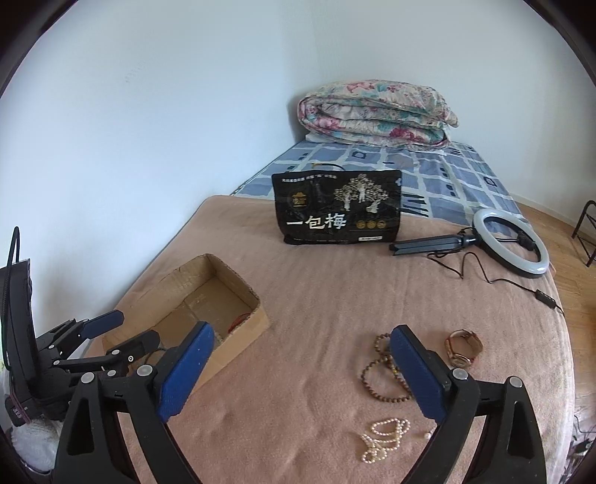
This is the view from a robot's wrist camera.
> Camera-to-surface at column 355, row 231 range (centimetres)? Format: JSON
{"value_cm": 42.6}
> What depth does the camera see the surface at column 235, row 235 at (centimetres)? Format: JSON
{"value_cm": 51.4}
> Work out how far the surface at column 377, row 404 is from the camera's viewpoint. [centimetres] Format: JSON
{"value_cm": 23.2}
